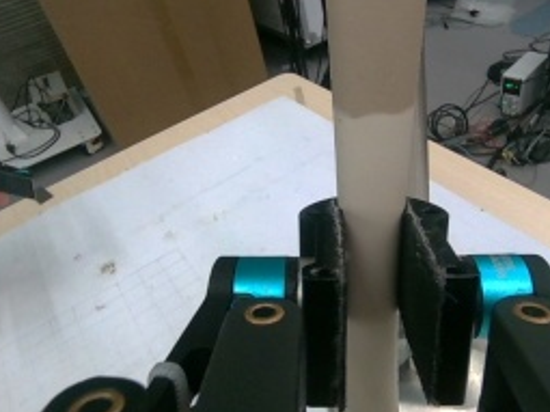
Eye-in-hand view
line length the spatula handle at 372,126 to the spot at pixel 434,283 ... 1.2 in.
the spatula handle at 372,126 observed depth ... 3.4 in.
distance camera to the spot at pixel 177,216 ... 22.4 in.
